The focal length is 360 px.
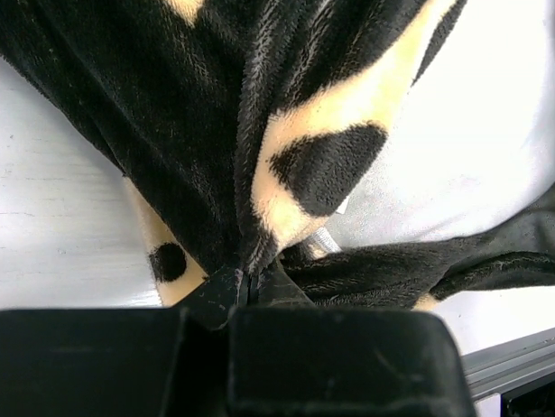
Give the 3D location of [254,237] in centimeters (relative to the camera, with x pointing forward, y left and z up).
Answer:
(11.0, 0.7, -0.9)

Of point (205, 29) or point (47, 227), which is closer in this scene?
point (205, 29)

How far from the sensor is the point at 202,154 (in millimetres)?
143

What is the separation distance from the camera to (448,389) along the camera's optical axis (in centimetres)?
3.0

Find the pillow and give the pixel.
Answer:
(467, 162)

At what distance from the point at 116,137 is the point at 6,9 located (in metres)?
0.07

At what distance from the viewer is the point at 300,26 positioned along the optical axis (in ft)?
0.34

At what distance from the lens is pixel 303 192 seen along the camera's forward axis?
0.11 meters

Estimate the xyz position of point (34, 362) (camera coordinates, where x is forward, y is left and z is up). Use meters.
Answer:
(0.032, 0.022, -0.014)

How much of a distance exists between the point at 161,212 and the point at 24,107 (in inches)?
4.23

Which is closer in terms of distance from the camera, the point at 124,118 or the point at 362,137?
the point at 362,137

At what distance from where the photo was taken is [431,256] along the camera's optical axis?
17.5cm

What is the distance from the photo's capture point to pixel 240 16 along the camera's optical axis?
116mm

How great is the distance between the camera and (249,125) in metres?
0.11

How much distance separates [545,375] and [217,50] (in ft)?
1.66

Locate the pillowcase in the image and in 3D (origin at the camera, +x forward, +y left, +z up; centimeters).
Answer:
(214, 125), at (13.7, 2.5, 3.2)

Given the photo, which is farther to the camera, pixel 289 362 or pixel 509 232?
pixel 509 232

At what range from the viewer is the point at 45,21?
0.16 meters

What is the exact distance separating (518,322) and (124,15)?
18.09 inches
